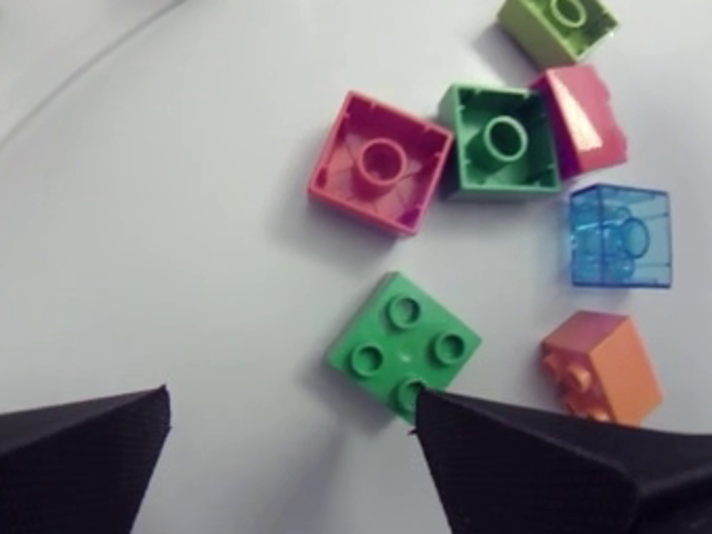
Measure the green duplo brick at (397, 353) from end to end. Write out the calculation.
Real size ~ 3.0 cm
Opposite edges: (368, 392), (436, 304)
Size in pixels = sqrt((436 - 368)**2 + (392 - 304)**2) = 111 px
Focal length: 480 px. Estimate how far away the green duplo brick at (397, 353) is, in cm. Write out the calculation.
Distance = focal length * real size / size in pixels = 480 * 3.0 / 111 = 13.0 cm
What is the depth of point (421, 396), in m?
0.105
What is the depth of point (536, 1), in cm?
13.0
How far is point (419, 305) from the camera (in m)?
0.125
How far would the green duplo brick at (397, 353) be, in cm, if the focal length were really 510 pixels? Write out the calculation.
Distance = focal length * real size / size in pixels = 510 * 3.0 / 111 = 13.8 cm
